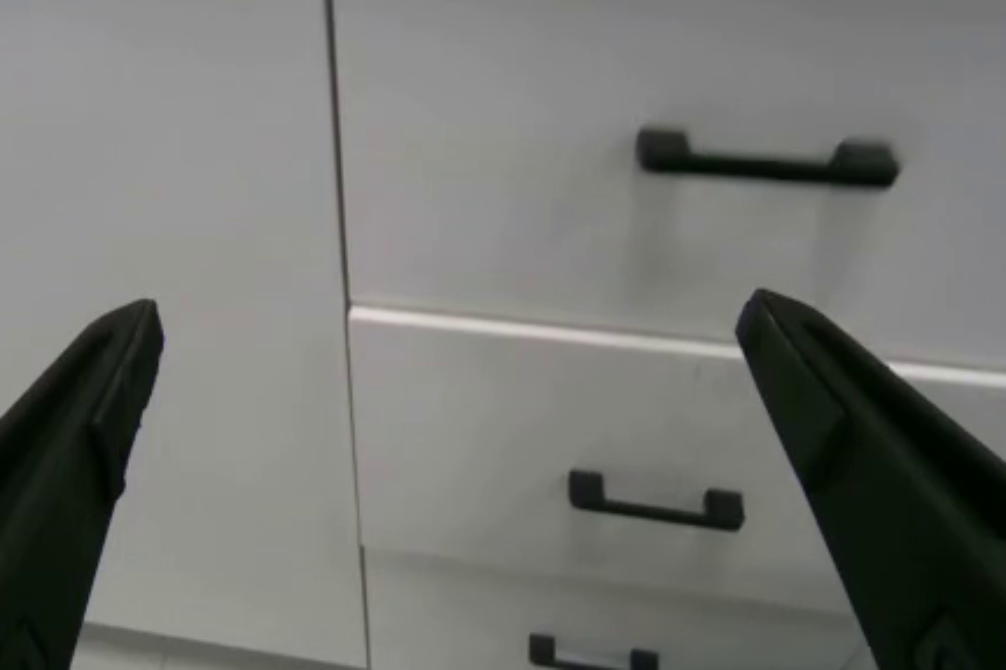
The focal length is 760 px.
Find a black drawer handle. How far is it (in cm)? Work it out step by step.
Location: (862, 166)
Opposite edges: (637, 149), (900, 166)
Apparent size = sqrt((900 - 637)**2 + (166 - 149)**2) = 264 px
True size ~ 10.3 cm
Depth = focal length * true size / apparent size = 760 * 10.3 / 264 = 29.7 cm
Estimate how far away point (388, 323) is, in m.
0.406
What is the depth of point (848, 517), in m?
0.100
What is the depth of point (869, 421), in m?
0.096
